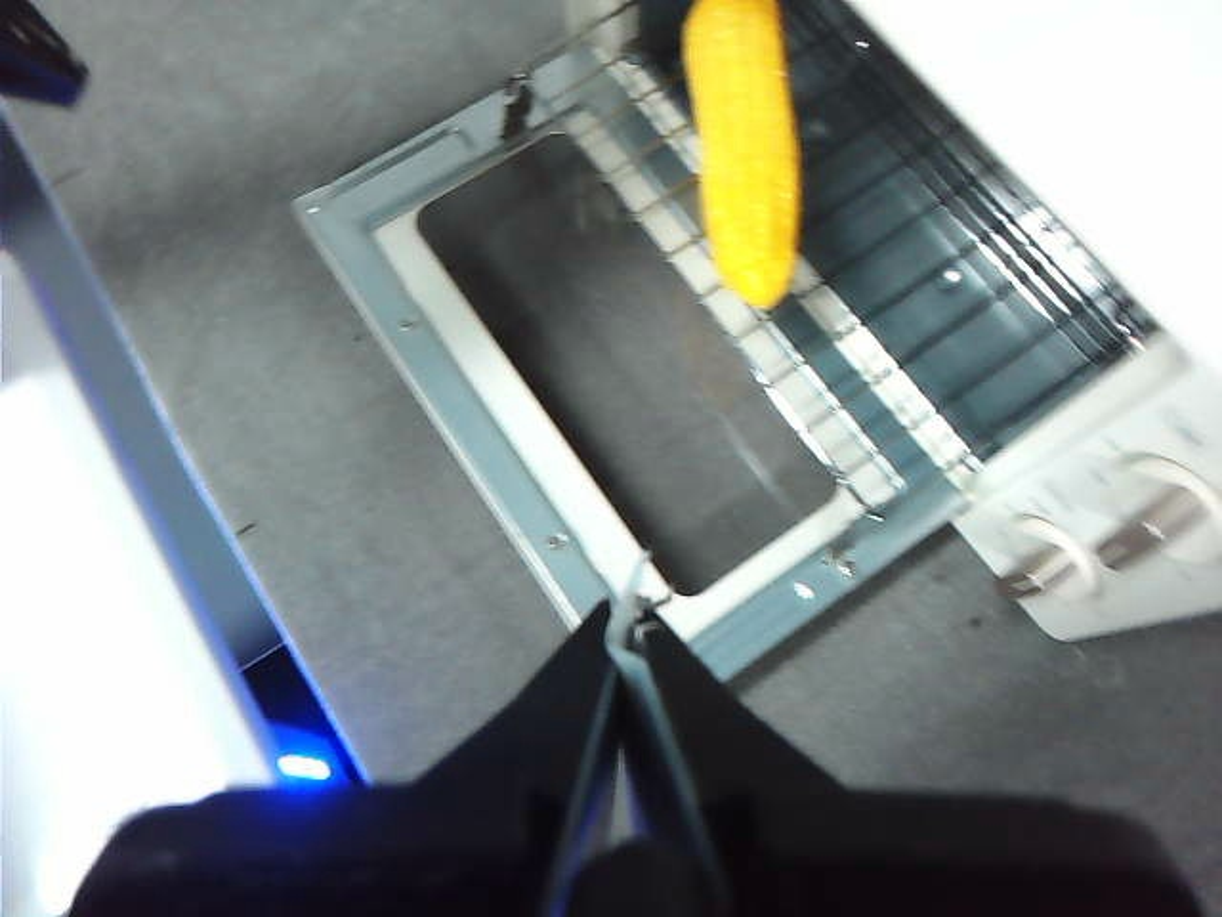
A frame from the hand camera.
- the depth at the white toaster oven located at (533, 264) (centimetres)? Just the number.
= 43.6
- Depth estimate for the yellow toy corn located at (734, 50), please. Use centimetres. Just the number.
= 32.8
